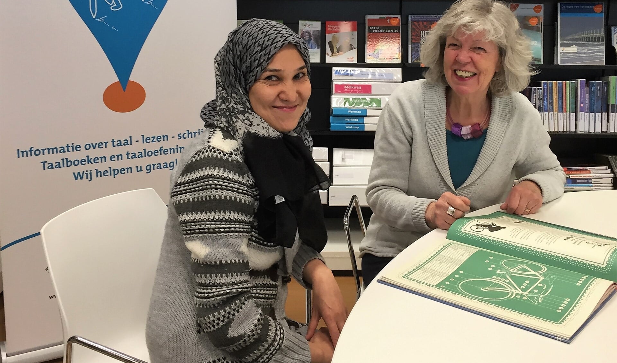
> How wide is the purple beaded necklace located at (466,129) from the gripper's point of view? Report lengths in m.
0.124 metres or so.
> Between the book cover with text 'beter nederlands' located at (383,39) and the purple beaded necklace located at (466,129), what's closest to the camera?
The purple beaded necklace is closer to the camera.
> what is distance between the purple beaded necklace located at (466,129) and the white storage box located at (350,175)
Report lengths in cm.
About 105.5 centimetres apart.
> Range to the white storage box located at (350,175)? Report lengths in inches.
Approximately 130.4 inches.
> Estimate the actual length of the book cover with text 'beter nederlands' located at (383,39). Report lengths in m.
close to 0.236 metres
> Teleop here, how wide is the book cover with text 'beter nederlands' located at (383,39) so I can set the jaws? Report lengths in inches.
My estimate is 6.6 inches.
